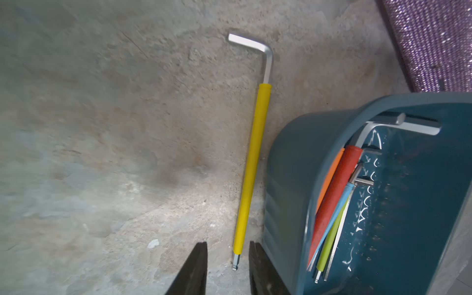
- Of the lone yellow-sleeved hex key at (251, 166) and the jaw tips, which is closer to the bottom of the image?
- The jaw tips.
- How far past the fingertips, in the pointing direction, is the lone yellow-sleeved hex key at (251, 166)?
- Around 4.9 cm.
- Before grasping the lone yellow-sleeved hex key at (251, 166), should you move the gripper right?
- Yep.
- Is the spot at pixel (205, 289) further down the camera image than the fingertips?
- Yep.
